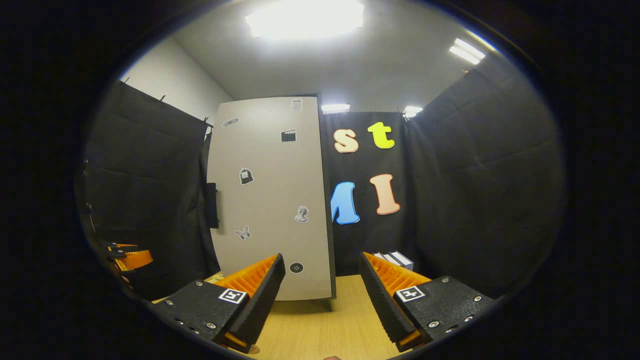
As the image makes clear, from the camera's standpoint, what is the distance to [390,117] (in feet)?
3.782

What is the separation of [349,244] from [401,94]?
269.6cm

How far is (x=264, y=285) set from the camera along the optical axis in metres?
0.078

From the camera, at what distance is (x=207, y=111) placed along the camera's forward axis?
5.463 ft

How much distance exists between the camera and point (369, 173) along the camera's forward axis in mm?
1011

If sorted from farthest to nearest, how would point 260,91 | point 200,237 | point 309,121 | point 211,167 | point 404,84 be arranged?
1. point 260,91
2. point 404,84
3. point 200,237
4. point 309,121
5. point 211,167

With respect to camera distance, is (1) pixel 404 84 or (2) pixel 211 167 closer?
(2) pixel 211 167

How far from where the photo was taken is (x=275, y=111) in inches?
17.06

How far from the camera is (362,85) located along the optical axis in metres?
2.009

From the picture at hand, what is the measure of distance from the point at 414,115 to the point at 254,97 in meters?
2.803

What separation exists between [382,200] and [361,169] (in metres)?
0.269

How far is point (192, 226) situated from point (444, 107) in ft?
6.249

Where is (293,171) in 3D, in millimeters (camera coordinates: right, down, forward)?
(-73, -37, 420)

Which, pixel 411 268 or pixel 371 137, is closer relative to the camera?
pixel 411 268

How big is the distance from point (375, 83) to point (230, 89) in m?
2.462

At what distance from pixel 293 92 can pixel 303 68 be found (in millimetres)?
658

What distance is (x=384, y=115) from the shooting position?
1165 mm

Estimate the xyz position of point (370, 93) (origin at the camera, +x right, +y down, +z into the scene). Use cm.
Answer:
(82.2, -171.1, 217.3)

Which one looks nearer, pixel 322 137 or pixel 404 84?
pixel 322 137

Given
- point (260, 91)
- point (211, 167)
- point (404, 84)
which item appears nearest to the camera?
point (211, 167)

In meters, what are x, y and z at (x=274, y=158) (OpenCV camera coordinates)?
(-0.127, -0.078, 0.414)

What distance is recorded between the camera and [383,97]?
87.33 inches

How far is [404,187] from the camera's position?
3.154ft
